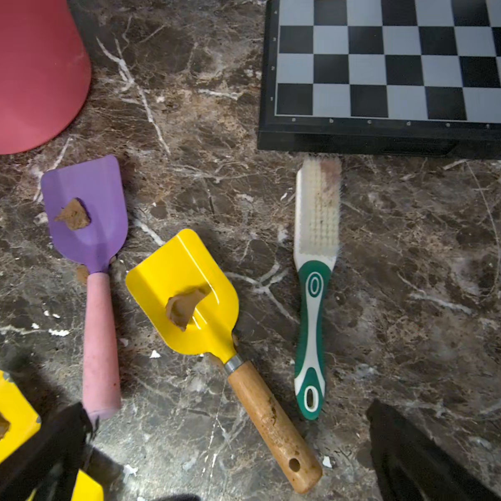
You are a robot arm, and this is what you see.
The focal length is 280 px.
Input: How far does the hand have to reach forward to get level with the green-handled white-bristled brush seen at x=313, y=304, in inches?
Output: 4.8 in
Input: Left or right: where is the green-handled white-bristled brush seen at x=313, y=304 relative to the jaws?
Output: right
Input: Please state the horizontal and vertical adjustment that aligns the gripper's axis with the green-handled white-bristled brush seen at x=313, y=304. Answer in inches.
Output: right: 2.8 in, down: 1.7 in
